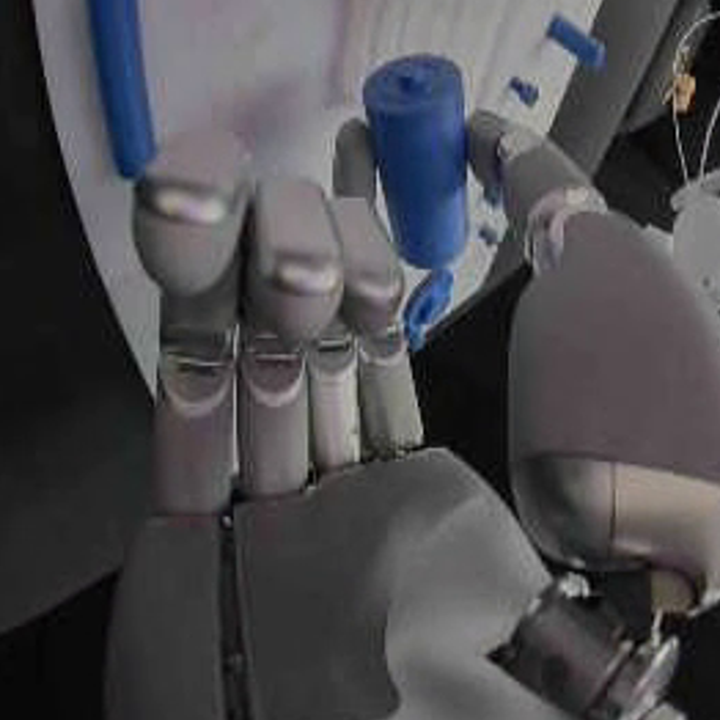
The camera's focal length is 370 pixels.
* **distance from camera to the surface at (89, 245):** 12.0 cm.
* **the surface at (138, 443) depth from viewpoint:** 22.1 cm.
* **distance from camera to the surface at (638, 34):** 31.0 cm.
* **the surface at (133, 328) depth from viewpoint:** 15.8 cm.
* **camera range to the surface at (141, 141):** 9.2 cm.
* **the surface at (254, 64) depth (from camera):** 11.2 cm.
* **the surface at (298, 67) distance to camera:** 12.2 cm.
